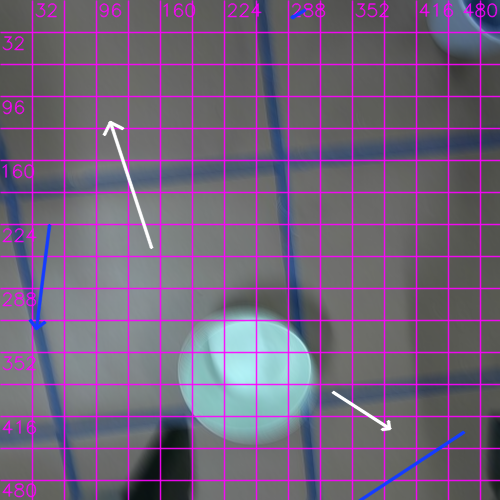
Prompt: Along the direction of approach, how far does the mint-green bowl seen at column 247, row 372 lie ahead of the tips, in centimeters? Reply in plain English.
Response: The forward offset of the mint-green bowl seen at column 247, row 372 from the gripper's fingertips along the tool axis is 31.4 cm.

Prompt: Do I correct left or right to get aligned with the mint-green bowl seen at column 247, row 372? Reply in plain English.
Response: To reach the mint-green bowl seen at column 247, row 372, the hand has to go left.

